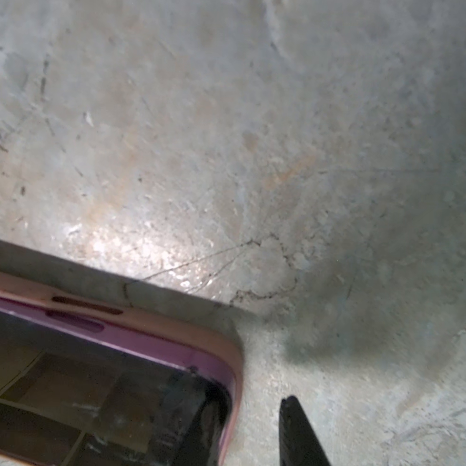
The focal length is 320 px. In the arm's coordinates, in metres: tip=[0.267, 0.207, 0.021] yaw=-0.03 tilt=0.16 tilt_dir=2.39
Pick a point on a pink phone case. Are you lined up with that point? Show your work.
Pink phone case: pixel (0, 281)
Going straight down, the gripper lands at: (248, 383)
Gap right in the picture ~ -0.076 m
Gap up in the picture ~ 0.033 m
Picture right, in the arm's axes = (cos(yaw), sin(yaw)) = (cos(-0.03), sin(-0.03)) = (1.000, -0.030)
Picture up, in the arm's axes = (-sin(yaw), cos(yaw)) = (0.030, 1.000)
Move = gap right * picture right + gap up * picture up = -0.076 * (1.000, -0.030) + 0.033 * (0.030, 1.000) = (-0.075, 0.035) m
Target = tip + move = (0.267, 0.207) + (-0.075, 0.035) = (0.192, 0.242) m
Distance to move = sqrt((-0.075)**2 + 0.035**2) = 0.083 m
Lined up (within 0.02 m)? 0.083 >= 0.02, so no
